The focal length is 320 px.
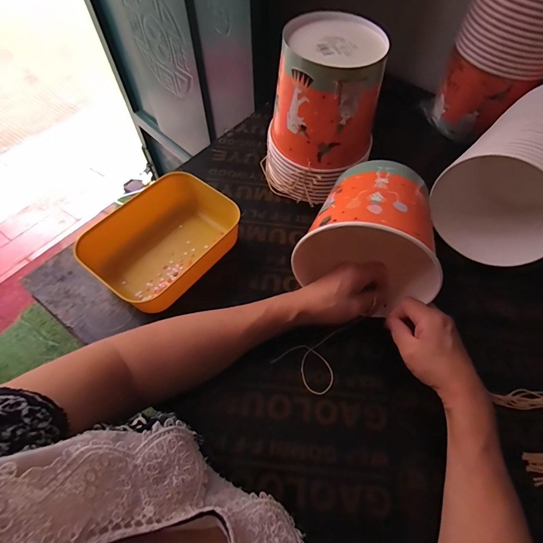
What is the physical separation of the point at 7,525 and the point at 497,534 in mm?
338

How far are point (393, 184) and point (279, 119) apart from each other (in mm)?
200

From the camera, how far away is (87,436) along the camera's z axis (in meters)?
0.230

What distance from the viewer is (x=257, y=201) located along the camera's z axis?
20.84 inches

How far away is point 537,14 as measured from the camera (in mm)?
434

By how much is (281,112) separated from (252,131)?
18.6 centimetres

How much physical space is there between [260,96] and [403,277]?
1.587ft

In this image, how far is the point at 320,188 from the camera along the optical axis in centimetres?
49.3

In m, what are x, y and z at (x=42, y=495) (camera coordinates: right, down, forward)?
(-0.124, 0.122, 0.175)

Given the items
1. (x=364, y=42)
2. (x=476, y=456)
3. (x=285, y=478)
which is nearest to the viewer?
(x=476, y=456)

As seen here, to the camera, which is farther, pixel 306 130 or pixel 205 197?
pixel 205 197

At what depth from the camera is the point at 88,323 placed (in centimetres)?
42.4

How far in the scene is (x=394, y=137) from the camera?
696 millimetres

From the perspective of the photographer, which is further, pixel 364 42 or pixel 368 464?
pixel 364 42

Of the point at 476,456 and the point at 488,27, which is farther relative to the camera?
the point at 488,27

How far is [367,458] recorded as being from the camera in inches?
13.44

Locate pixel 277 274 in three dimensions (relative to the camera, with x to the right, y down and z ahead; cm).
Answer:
(0.9, 0.5, 46.1)

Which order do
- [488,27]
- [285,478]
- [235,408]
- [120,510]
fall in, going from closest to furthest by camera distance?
[120,510], [285,478], [235,408], [488,27]

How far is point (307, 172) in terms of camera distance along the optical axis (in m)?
0.481

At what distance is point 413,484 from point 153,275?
1.334ft

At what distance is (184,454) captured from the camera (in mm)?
265

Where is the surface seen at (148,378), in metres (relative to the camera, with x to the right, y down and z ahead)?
(-0.122, 0.107, 0.321)

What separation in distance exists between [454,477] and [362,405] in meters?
0.110
